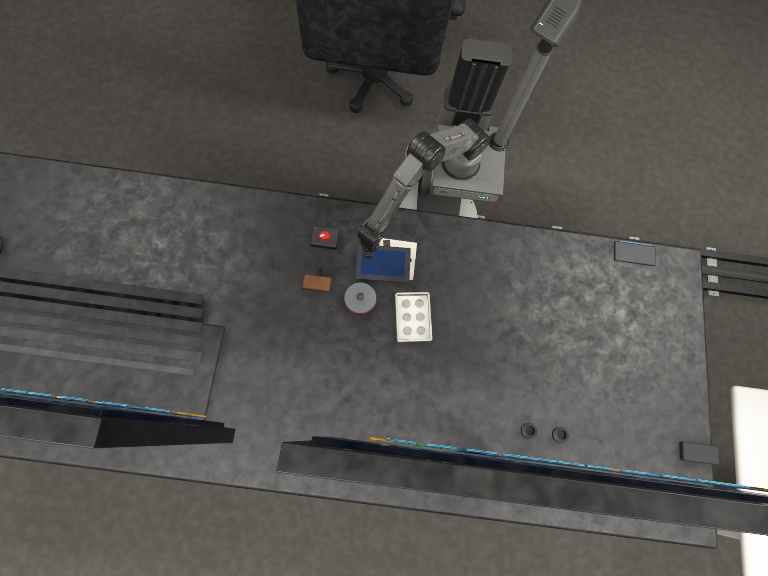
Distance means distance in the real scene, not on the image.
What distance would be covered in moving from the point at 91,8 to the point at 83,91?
2.050 ft

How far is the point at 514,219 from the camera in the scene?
303.4cm

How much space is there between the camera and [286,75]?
322.6cm

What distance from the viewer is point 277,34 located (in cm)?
330.9

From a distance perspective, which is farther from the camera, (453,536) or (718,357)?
(718,357)

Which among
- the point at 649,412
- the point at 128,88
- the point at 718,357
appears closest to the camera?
the point at 649,412

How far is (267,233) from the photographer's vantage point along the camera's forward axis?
2104 millimetres

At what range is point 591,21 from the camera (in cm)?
348.2

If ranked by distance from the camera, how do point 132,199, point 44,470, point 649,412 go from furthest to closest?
1. point 44,470
2. point 132,199
3. point 649,412

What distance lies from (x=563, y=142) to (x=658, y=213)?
71.5cm

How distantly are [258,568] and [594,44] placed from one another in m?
3.717

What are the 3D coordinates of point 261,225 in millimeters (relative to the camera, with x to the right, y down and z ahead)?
(-505, -258, 2112)

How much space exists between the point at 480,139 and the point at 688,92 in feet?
7.667

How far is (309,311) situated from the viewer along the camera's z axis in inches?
79.60

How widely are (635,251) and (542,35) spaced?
1.078 metres

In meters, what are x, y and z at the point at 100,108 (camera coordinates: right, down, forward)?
(-1.709, -1.082, 3.087)

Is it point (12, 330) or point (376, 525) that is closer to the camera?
point (12, 330)

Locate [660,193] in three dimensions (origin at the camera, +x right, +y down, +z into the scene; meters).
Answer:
(1.694, -0.579, 3.138)

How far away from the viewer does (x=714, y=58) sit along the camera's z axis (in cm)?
345.2

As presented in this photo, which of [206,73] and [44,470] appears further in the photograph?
[206,73]

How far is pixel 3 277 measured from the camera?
1.969 metres

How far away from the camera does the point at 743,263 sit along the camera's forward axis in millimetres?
3026

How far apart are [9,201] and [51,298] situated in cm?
48.1
